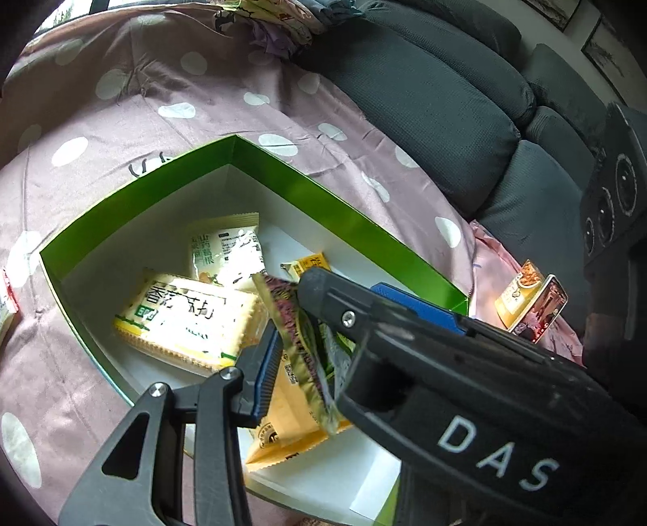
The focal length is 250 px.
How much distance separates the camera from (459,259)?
433 mm

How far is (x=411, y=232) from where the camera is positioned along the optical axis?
15.28 inches

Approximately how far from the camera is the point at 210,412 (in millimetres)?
58

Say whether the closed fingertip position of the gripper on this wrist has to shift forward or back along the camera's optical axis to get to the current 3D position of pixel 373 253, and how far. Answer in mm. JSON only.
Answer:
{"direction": "forward", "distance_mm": 97}

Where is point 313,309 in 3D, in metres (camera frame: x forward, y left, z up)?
(0.099, 0.004, -0.018)

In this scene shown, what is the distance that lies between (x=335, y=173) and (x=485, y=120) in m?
0.477

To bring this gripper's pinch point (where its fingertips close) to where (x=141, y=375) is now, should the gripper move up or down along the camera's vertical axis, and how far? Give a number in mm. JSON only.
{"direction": "down", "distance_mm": 44}

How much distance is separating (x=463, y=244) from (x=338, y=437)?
444mm

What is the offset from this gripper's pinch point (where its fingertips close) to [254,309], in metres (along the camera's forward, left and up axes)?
(0.018, 0.043, 0.007)

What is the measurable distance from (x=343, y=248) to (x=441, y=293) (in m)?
0.106

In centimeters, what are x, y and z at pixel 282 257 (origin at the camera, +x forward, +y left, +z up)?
(24.1, 4.1, 0.7)

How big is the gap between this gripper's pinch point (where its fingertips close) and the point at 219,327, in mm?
63

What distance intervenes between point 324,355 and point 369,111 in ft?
1.994

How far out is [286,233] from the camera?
0.259m

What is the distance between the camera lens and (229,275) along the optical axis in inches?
7.04

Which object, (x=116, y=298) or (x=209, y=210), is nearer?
(x=116, y=298)

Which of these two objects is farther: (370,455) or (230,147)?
(230,147)

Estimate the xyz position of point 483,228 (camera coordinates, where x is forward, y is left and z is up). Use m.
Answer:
(0.582, -0.440, 0.102)

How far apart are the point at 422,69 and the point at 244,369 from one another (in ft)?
2.524

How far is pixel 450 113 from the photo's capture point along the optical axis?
490 mm

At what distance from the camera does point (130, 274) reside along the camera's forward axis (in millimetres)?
162

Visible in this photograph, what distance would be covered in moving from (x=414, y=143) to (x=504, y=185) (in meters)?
0.286

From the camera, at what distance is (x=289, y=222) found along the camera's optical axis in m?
0.249

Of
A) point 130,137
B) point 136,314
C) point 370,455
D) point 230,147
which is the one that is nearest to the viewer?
point 136,314

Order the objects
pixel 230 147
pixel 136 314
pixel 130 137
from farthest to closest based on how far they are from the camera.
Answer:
pixel 130 137 → pixel 230 147 → pixel 136 314

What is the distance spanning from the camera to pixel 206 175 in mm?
211
